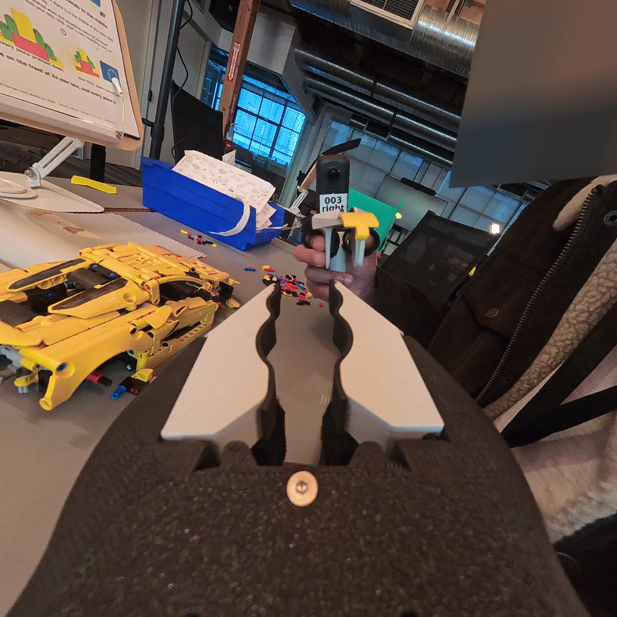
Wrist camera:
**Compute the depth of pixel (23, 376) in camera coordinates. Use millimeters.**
The camera is 155mm from pixel (23, 376).

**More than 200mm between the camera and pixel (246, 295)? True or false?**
True

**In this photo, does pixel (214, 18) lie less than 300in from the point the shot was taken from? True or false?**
True

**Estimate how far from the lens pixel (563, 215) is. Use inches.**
It's 10.4in away.

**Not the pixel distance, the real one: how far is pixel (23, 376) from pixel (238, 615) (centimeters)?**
Best guess: 20.0cm.

